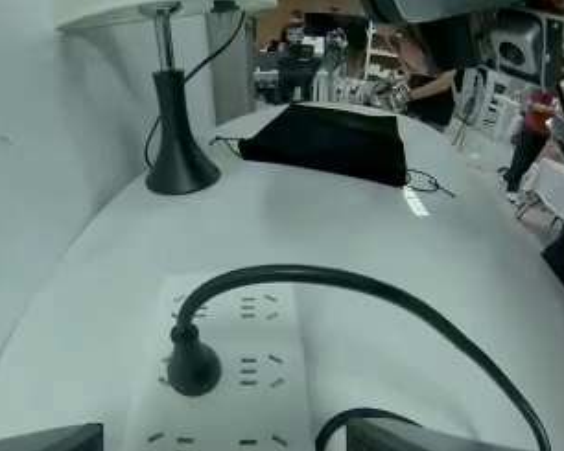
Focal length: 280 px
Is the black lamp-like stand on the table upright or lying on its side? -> Upright
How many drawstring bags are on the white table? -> One
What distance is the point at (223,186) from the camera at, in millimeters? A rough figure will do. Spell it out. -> three hundred forty-one millimetres
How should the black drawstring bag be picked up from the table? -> Pinch a fold of the fabric and lift it gently, keeping the loose strings clear of other objects.
